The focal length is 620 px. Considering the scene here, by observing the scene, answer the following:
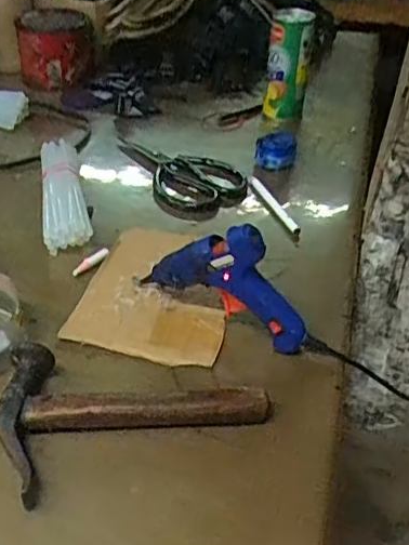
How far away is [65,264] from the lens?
57.7cm

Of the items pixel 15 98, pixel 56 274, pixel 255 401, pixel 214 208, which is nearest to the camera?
pixel 255 401

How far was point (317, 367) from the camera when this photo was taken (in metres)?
0.471

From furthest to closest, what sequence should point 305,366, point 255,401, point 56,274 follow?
point 56,274 → point 305,366 → point 255,401

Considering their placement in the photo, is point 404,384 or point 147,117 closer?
point 404,384

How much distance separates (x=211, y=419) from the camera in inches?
16.57

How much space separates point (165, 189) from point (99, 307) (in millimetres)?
209

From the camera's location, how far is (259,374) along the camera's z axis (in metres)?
0.473

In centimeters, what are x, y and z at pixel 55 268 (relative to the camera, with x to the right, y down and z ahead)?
(-14.0, -0.4, 57.2)

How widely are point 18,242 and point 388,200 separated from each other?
33.8 centimetres

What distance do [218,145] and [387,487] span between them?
1.476ft

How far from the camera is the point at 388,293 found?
0.609m

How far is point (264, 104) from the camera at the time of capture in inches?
34.23

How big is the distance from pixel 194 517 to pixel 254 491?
4.6 cm

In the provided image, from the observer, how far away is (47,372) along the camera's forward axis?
0.444 meters

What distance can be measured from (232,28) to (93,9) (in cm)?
21.1

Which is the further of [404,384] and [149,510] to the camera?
[404,384]

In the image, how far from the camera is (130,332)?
0.491 m

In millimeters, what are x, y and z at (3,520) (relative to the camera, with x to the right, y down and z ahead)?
(-124, 153, 362)

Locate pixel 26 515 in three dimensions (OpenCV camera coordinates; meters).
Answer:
(-0.111, 0.151, 0.366)

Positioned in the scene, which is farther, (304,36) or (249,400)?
(304,36)

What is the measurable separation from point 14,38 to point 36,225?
0.428 metres

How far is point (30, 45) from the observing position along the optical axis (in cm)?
89.1
